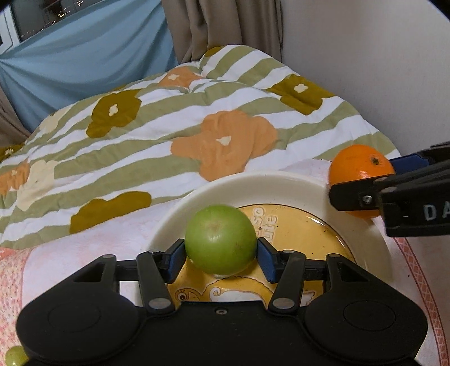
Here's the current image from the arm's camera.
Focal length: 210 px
In a left-right mirrored copy of the photo, which side of the small orange @ <357, 162> is the green apple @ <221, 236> on, right or left?
right
Which edge should a side-to-side scan start from, right or left, if the small orange @ <357, 162> is meant to come after the green apple?
left
